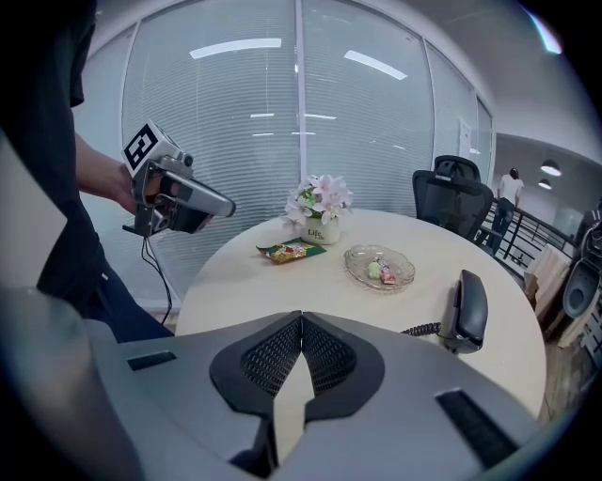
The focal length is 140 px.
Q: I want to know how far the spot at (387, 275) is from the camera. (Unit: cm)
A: From the lens, the spot at (387, 275) is about 26.8 cm away.
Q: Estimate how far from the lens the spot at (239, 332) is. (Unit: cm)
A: Seen from the camera, the spot at (239, 332) lies at a depth of 7.0 cm.
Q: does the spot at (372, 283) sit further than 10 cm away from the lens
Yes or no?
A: Yes.
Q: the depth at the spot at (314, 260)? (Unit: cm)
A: The spot at (314, 260) is at a depth of 35.2 cm.
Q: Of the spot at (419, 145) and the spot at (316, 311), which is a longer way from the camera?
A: Checking the spot at (419, 145) against the spot at (316, 311), the farther from the camera turns out to be the spot at (419, 145).
